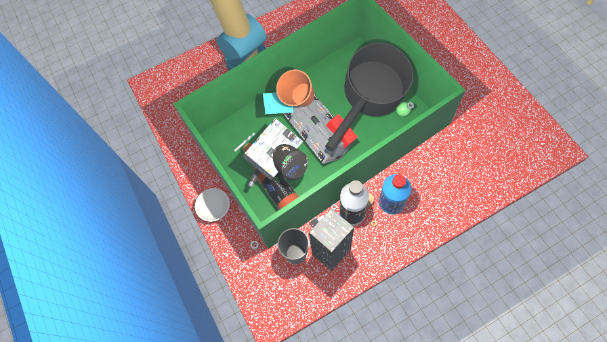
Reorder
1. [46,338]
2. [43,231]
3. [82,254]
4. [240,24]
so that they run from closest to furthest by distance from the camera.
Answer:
[46,338] → [43,231] → [82,254] → [240,24]

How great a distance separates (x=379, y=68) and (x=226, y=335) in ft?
3.871

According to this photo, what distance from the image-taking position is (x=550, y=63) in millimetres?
2266

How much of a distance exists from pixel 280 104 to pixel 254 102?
6.59 inches

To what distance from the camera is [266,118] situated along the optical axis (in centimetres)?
134.4

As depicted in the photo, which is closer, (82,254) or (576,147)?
(82,254)

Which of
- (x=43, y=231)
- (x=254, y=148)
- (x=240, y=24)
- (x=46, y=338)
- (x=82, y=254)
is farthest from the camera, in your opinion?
(x=240, y=24)

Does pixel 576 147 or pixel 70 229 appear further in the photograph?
pixel 576 147

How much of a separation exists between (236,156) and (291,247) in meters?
0.299

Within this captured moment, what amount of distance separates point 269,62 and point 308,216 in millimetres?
425

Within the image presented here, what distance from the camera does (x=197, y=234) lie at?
2.018 metres

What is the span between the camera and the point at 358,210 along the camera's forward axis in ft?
3.600

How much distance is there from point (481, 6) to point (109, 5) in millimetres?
1964

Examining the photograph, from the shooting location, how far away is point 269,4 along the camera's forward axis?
250.5cm

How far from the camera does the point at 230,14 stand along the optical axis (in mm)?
1221

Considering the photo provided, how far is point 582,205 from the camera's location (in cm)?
197.9

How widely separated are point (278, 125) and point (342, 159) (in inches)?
8.59

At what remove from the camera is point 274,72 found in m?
1.322

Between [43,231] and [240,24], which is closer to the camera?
[43,231]

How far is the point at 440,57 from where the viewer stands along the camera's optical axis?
1399mm

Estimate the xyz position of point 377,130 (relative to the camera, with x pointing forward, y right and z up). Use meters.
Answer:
(1.309, 0.205, 0.111)

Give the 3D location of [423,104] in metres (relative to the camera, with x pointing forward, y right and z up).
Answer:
(1.335, 0.339, 0.188)

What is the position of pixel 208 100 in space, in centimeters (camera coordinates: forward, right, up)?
(123.6, -24.8, 18.5)
